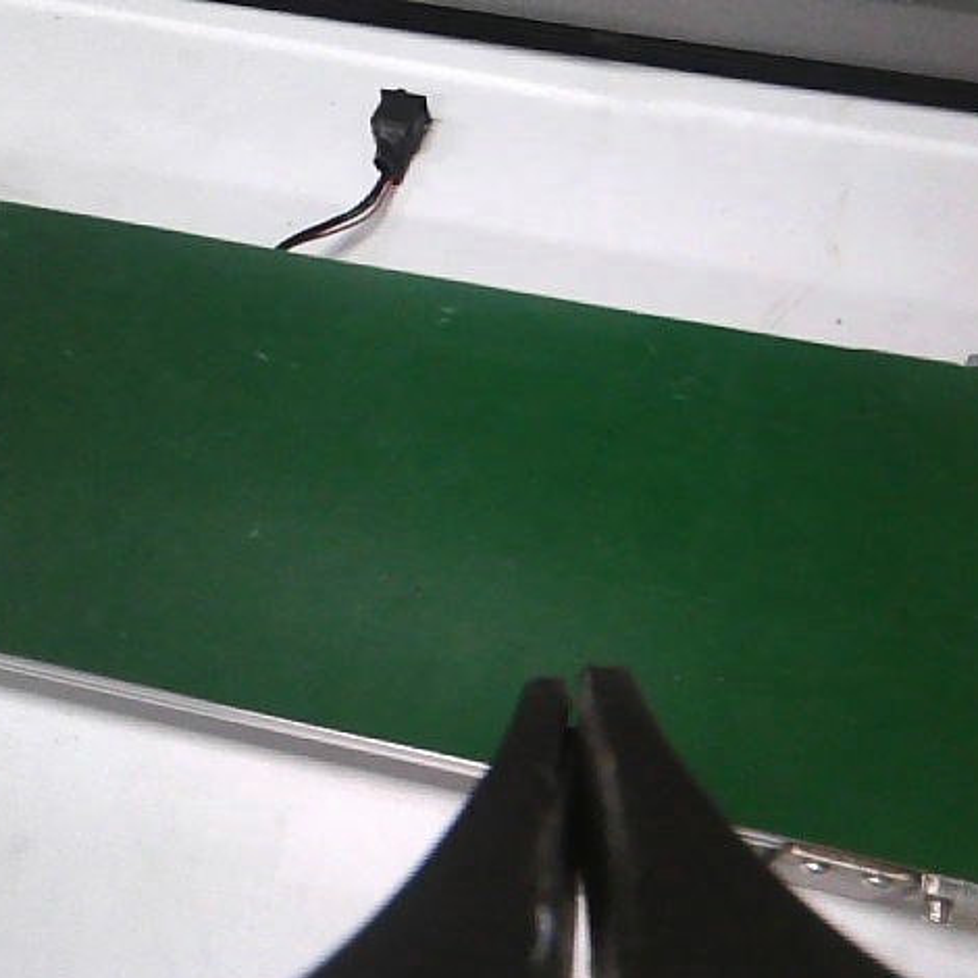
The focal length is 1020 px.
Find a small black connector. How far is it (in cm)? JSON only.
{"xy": [400, 119], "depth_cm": 43.9}
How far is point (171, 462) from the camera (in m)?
0.311
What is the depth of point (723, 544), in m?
0.294
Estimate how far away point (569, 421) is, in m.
0.311
